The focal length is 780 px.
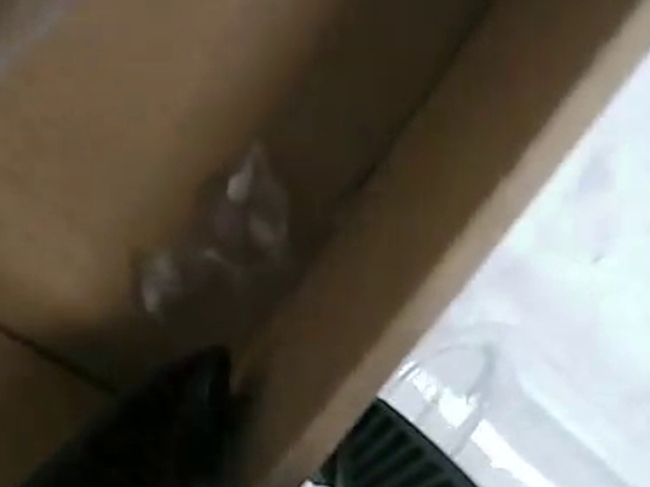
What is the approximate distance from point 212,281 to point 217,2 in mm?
48

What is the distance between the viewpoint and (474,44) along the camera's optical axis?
127mm

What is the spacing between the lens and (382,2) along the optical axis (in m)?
0.128

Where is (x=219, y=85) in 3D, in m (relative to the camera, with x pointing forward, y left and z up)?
(0.130, 0.017, 0.026)

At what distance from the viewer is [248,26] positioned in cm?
12.7

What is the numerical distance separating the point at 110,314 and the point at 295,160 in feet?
0.144

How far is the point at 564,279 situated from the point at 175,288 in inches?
2.74

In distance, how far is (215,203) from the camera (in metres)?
0.137

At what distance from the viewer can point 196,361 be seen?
127 mm

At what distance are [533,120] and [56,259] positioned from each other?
8.6 centimetres

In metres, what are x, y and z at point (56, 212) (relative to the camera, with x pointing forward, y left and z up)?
(0.136, 0.047, 0.005)

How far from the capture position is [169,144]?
0.133 metres

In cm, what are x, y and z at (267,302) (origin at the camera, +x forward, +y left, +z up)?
(14.2, 1.0, -1.1)

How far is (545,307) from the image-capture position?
14.5 centimetres

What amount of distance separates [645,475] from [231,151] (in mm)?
102

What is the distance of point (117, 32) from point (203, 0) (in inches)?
0.59

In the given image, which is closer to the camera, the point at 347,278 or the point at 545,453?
the point at 347,278

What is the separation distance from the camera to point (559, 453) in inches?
6.07

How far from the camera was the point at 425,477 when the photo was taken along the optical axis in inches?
4.01

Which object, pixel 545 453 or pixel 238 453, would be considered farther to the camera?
pixel 545 453
